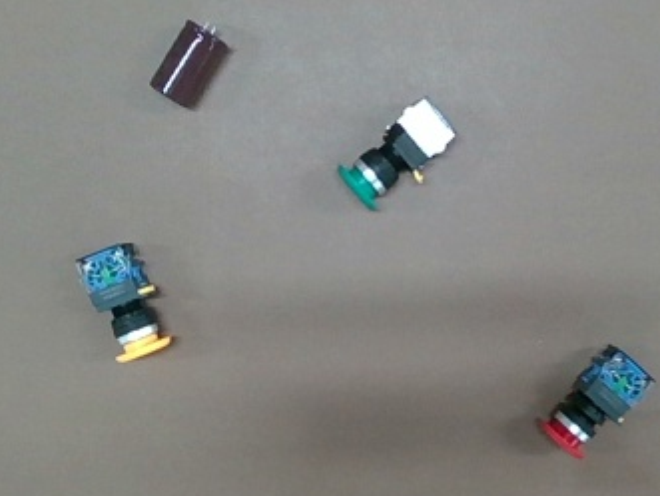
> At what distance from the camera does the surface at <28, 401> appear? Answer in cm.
The estimated depth of the surface at <28, 401> from the camera is 57.5 cm.
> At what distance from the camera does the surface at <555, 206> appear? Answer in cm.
The estimated depth of the surface at <555, 206> from the camera is 53.1 cm.
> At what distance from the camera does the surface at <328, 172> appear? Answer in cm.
The estimated depth of the surface at <328, 172> from the camera is 54.1 cm.
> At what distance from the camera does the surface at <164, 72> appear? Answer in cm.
The estimated depth of the surface at <164, 72> from the camera is 51.8 cm.
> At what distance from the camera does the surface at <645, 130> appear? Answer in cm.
The estimated depth of the surface at <645, 130> from the camera is 52.1 cm.
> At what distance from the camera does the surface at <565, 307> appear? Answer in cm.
The estimated depth of the surface at <565, 307> from the camera is 53.8 cm.
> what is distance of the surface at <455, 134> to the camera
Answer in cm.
The surface at <455, 134> sits 53.2 cm from the camera.
